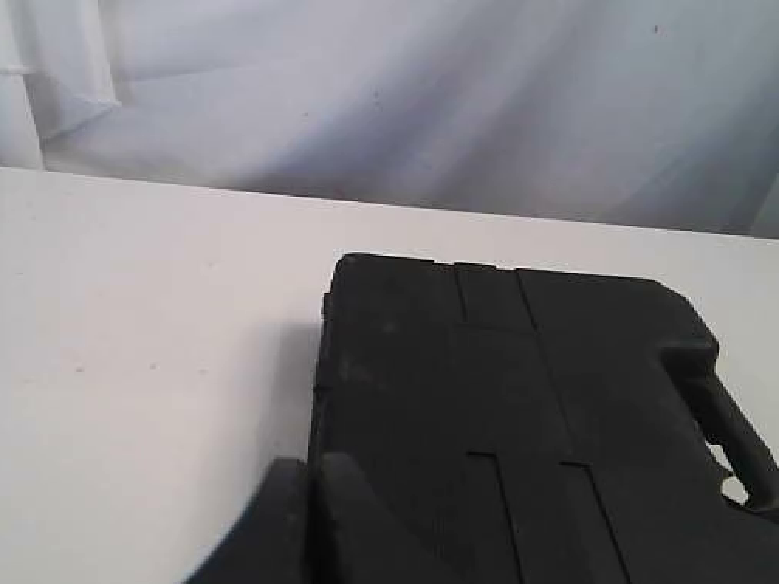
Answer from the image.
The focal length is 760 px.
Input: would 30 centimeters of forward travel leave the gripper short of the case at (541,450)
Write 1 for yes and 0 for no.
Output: 0
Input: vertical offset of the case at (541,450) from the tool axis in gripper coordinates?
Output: Down 8.3 centimeters
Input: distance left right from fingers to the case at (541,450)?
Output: Right 9.6 centimeters
